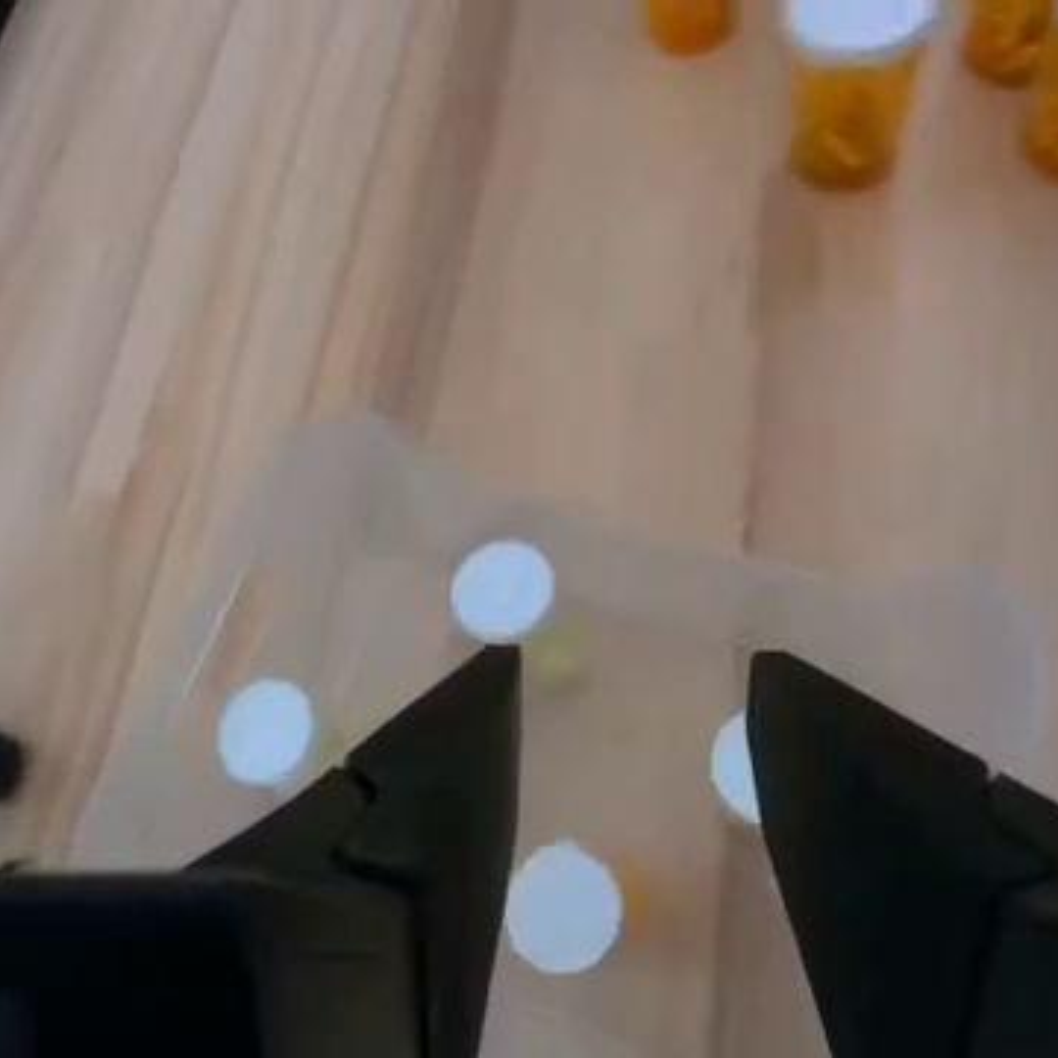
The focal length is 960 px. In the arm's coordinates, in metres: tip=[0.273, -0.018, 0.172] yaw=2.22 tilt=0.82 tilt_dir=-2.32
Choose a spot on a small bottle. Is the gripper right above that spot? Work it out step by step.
Small bottle: pixel (839, 163)
Where the gripper would land: (721, 884)
Offset right in the image ≈ 0.062 m
Offset up in the image ≈ 0.238 m
Image right, in the arm's axes = (cos(yaw), sin(yaw)) = (cos(2.22), sin(2.22)) = (-0.605, 0.797)
Image up, in the arm's axes = (-sin(yaw), cos(yaw)) = (-0.797, -0.605)
Move = offset right * image right + offset up * image up = 0.062 * (-0.605, 0.797) + 0.238 * (-0.797, -0.605) = (-0.227, -0.095) m
Target = tip + move = (0.273, -0.018) + (-0.227, -0.095) = (0.046, -0.113) m
Distance to move = sqrt((-0.227)^2 + (-0.095)^2) = 0.246 m
Lined up (within 0.02 m)? 0.246 >= 0.02, so no
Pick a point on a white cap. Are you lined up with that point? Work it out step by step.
White cap: pixel (565, 894)
Where the gripper would land: (721, 884)
Offset right in the image ≈ -0.032 m
Offset up in the image ≈ -0.008 m
Image right, in the arm's axes = (cos(yaw), sin(yaw)) = (cos(2.22), sin(2.22)) = (-0.605, 0.797)
Image up, in the arm's axes = (-sin(yaw), cos(yaw)) = (-0.797, -0.605)
Move = offset right * image right + offset up * image up = -0.032 * (-0.605, 0.797) + (-0.008) * (-0.797, -0.605) = (0.026, -0.021) m
Target = tip + move = (0.273, -0.018) + (0.026, -0.021) = (0.299, -0.039) m
Distance to move = sqrt(0.026^2 + (-0.021)^2) = 0.033 m
Lined up (within 0.02 m)? 0.033 >= 0.02, so no
